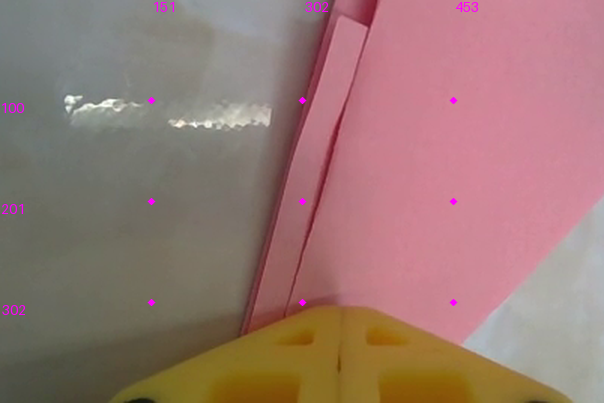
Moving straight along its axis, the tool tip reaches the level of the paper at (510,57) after 4 cm.
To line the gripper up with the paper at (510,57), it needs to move 3 cm to the right.
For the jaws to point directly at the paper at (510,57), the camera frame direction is up.
